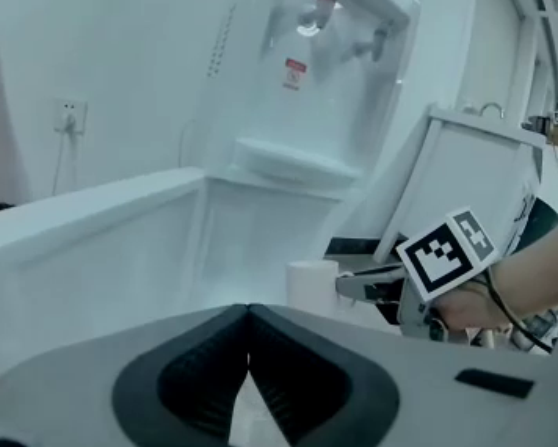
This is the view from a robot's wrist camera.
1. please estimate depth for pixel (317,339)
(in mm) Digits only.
83
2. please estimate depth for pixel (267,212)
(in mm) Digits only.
422
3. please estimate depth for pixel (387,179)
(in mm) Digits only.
1029
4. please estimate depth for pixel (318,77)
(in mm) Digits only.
318
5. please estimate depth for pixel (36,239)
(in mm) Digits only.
99
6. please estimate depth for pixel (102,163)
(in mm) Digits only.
510
